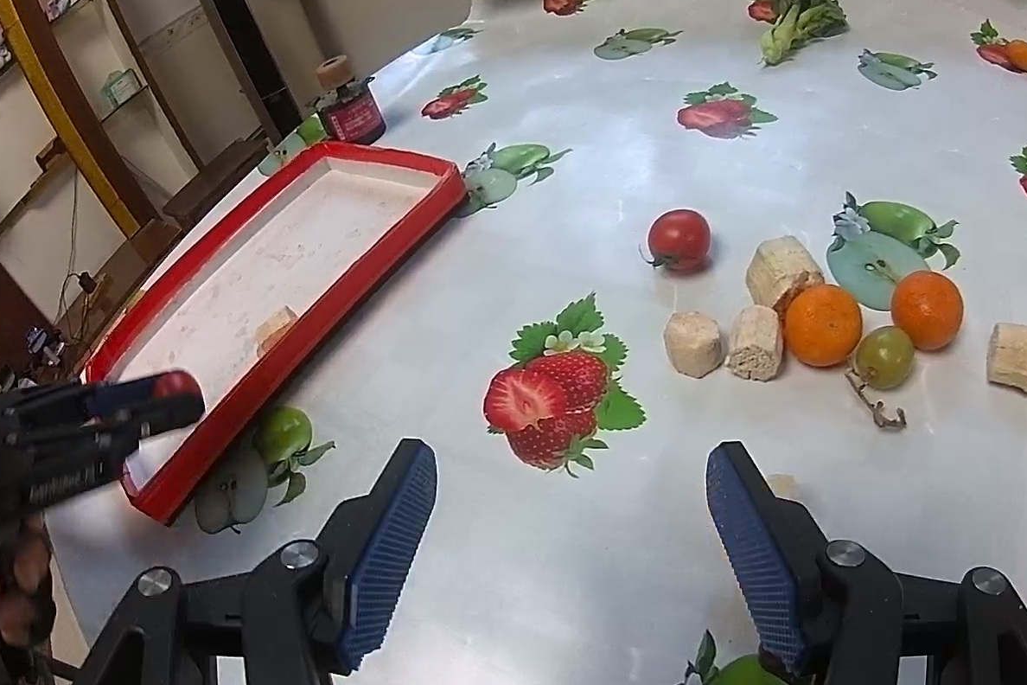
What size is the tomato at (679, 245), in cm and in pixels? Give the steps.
Actual size ≈ 3.1 cm
Edges: (679, 209), (679, 272)
Size in pixels = 272 - 209 = 63 px
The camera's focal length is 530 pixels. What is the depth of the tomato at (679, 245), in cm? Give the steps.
Distance = focal length · actual size / size in pixels = 530 · 3.1 / 63 = 26.1 cm
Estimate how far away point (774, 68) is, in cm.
41.1
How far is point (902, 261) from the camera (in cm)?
24.4
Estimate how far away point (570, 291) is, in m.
0.28
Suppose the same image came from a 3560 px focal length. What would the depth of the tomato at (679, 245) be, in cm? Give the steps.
Distance = focal length · actual size / size in pixels = 3560 · 3.1 / 63 = 175.2 cm
